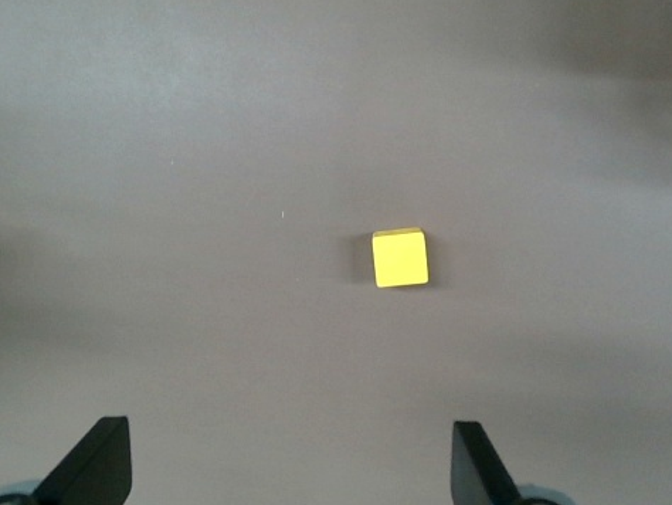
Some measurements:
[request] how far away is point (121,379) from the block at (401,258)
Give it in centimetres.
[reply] ~35.2cm
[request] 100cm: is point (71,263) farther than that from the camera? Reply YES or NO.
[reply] NO
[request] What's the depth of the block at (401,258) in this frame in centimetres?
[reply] ~52.5cm
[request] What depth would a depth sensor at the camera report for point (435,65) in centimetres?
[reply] ~55.1cm
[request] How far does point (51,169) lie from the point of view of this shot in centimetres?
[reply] ~60.0cm
